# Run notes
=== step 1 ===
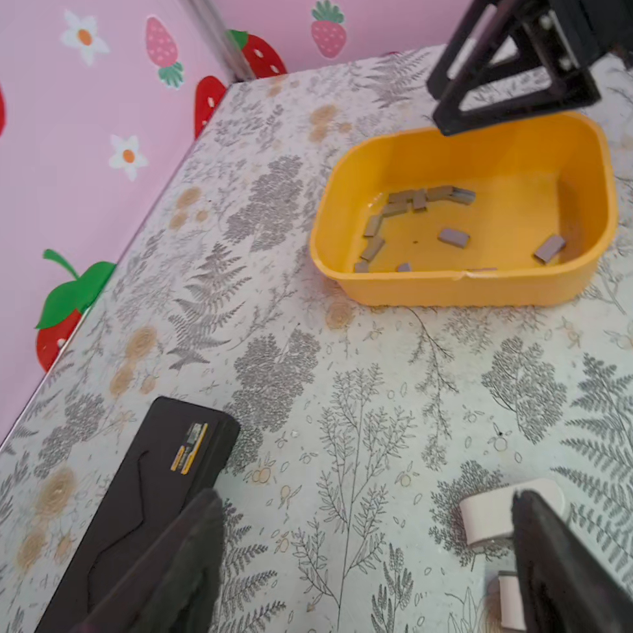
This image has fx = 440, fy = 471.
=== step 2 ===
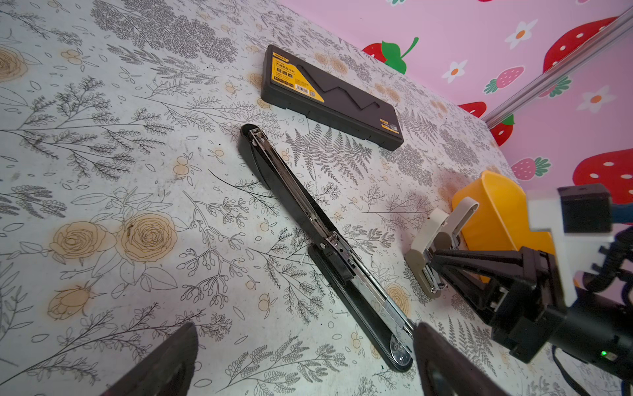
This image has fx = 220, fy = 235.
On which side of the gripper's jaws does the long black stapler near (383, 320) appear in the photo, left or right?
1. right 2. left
1
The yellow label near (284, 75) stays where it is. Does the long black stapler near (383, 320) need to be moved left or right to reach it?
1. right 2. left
2
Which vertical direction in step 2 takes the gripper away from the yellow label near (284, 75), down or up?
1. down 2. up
1
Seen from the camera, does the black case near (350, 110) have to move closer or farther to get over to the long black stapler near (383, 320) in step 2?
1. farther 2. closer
2
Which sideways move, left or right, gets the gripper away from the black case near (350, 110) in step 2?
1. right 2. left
2
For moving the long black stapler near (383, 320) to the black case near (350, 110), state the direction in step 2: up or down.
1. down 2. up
2
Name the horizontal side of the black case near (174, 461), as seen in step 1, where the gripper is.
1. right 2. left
1
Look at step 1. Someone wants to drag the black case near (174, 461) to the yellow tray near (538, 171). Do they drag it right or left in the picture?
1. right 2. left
1
